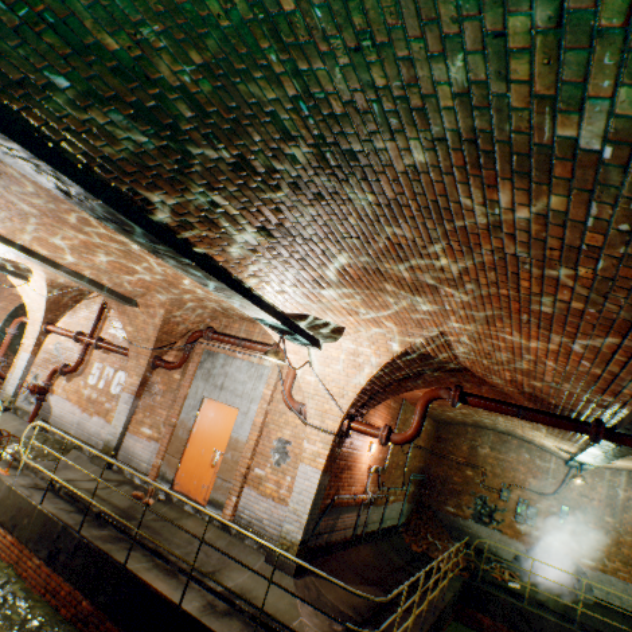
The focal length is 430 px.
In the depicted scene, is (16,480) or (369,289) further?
(16,480)

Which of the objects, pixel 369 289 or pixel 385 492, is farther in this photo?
pixel 385 492

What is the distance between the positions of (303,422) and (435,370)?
2.76m

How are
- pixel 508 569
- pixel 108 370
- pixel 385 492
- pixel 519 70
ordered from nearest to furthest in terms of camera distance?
pixel 519 70, pixel 108 370, pixel 385 492, pixel 508 569

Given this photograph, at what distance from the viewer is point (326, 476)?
26.5 ft

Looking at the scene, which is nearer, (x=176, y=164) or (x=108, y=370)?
(x=176, y=164)

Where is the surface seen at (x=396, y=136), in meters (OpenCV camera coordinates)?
(0.45, -1.03, 2.56)

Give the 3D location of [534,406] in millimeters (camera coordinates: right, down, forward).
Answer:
(4260, 1799, 8627)

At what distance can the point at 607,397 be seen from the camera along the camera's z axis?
5583mm

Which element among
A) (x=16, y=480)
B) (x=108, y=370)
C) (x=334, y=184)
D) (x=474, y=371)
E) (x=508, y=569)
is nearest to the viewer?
(x=334, y=184)

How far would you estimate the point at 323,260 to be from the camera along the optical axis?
15.1ft

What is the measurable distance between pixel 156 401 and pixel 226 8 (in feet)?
31.8

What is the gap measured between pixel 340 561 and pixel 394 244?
8.06m

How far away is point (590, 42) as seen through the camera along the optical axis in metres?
1.63

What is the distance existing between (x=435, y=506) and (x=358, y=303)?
13305mm

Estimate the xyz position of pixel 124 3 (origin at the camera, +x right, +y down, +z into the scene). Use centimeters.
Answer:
(-96, -155, 214)

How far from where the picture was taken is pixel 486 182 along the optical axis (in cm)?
266

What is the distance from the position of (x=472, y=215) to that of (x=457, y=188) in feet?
1.04

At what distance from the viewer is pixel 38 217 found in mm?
6574

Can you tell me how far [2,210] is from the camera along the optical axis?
652 centimetres

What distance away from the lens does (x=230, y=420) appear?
922cm

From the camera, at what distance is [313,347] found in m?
7.63

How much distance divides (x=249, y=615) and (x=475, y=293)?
5.70 metres
